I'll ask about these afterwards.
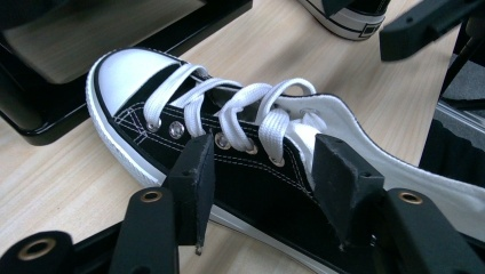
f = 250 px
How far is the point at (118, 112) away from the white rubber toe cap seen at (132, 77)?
0.03 m.

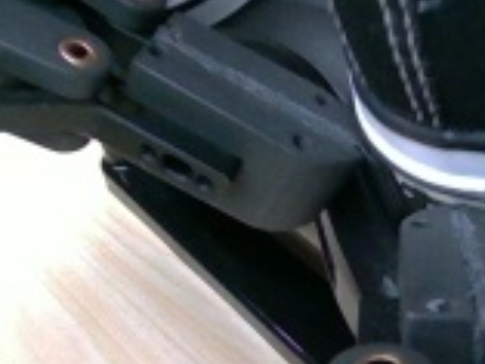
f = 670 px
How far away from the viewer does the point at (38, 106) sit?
0.11 m.

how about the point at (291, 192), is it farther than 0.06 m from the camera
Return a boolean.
True

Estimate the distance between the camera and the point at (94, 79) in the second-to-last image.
0.17 m.

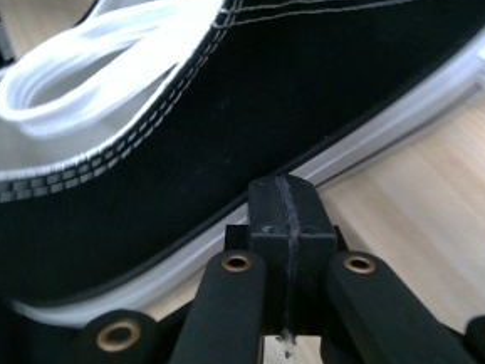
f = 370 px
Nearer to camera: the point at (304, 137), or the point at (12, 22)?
The point at (304, 137).

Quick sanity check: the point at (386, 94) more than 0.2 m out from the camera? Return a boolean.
False

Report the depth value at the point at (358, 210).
0.13 m.

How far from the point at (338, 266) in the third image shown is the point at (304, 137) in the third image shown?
0.06 m.

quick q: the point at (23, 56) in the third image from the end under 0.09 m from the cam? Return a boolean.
False

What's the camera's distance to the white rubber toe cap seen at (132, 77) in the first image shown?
0.17 m.

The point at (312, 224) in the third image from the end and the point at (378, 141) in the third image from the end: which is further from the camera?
The point at (378, 141) in the third image from the end.

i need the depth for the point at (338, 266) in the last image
0.07 m.

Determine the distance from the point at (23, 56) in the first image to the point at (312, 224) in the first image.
0.28 m.

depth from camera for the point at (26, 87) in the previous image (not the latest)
0.11 m.

